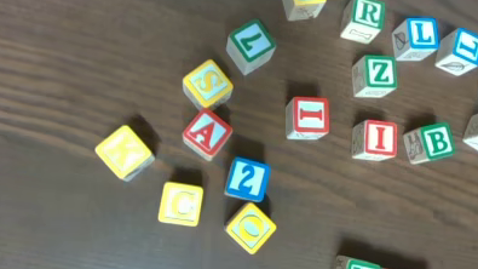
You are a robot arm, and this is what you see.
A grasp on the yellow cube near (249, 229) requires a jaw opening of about 3.1 centimetres.
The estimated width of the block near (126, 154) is 3.0 centimetres.
